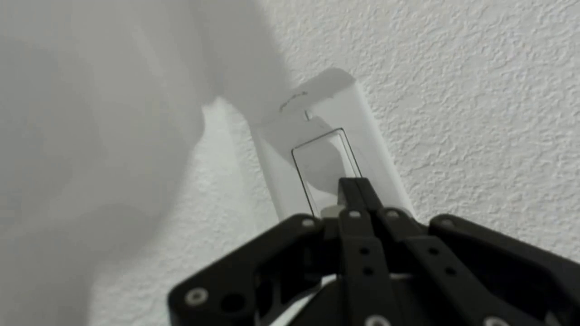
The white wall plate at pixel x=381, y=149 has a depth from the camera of 18.7 centimetres.
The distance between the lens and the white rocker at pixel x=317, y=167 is 19.6 centimetres.
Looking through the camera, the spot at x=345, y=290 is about 8.1 centimetres away.
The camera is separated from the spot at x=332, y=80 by 20.2 centimetres.
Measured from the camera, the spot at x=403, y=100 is 18.7 centimetres away.
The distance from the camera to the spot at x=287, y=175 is 20.2 centimetres.
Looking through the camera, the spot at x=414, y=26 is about 18.9 centimetres away.
